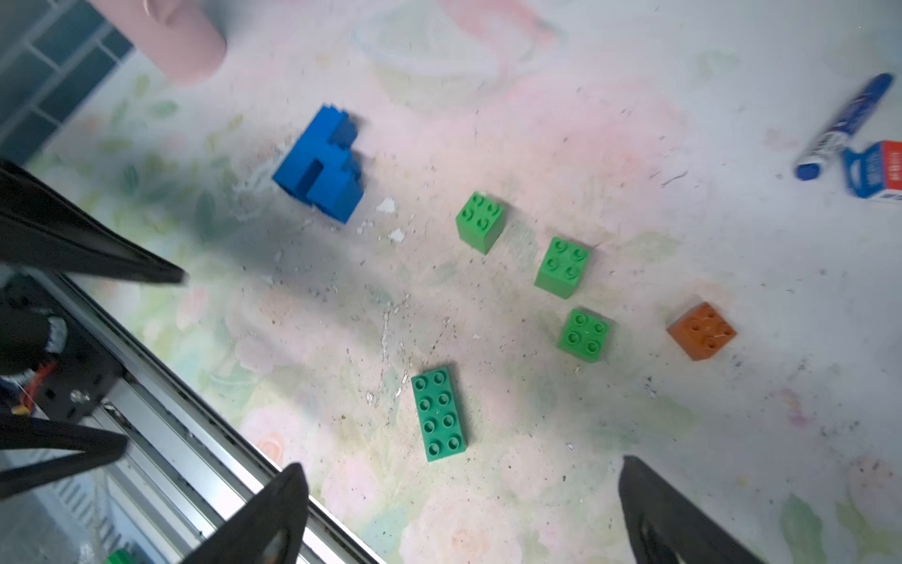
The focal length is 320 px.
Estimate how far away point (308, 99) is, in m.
0.399
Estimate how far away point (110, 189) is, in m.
0.402
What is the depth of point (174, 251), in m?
0.362
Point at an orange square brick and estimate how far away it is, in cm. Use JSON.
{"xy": [700, 332], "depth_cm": 25.0}
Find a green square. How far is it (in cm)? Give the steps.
Location: (480, 218)
Edge pixels: (466, 242), (494, 201)
Apparent size = √((494 - 466)² + (242 - 201)²) = 50 px
Physical size ≈ 4.3 cm
Distance = focal length × physical size / apparent size = 320 × 4.3 / 50 = 27.5 cm
